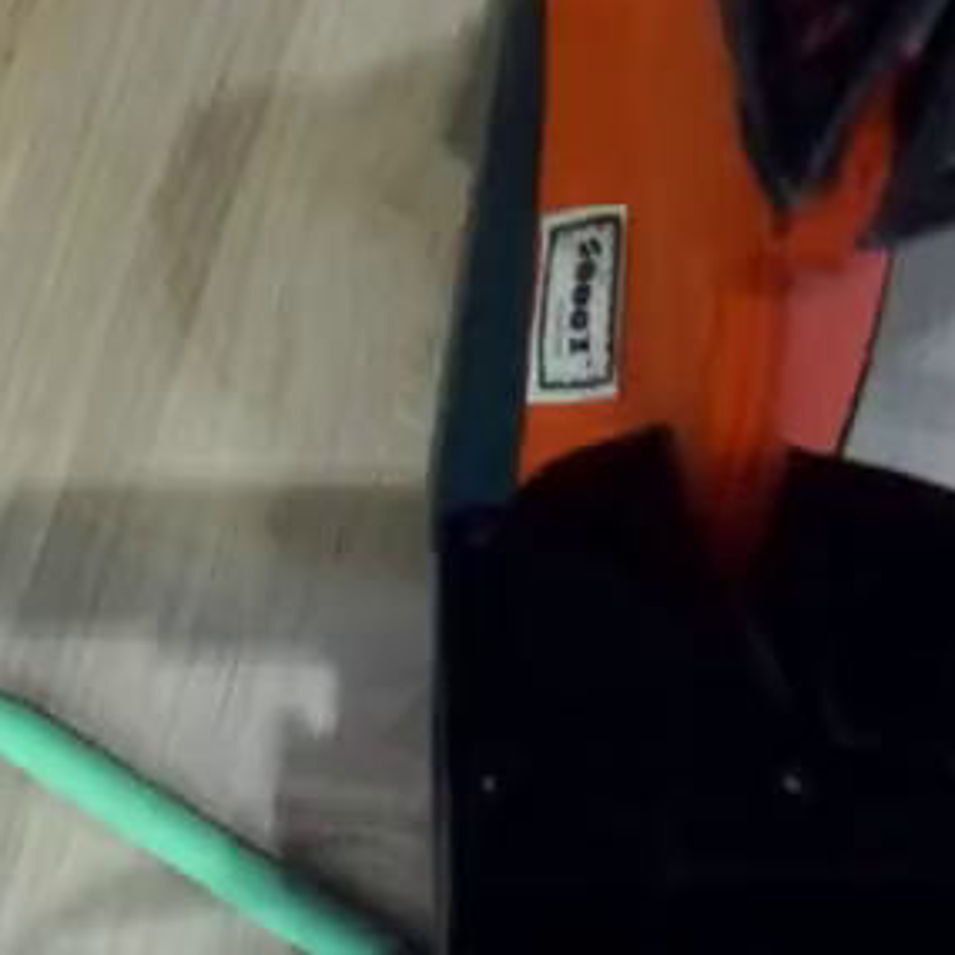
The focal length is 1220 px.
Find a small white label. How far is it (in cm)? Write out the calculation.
Location: (581, 303)
Opposite edges: (570, 399), (582, 208)
Size in the image = √((582 − 570)² + (399 − 208)²) = 191 px
Real size ≈ 3.2 cm
Distance from the camera = focal length × real size ÷ size in the image = 1220 × 3.2 ÷ 191 = 20.4 cm
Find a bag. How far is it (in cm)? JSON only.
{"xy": [645, 185], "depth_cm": 19.8}
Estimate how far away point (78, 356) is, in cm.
25.8
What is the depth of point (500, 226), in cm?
25.6
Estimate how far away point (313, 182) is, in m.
0.27
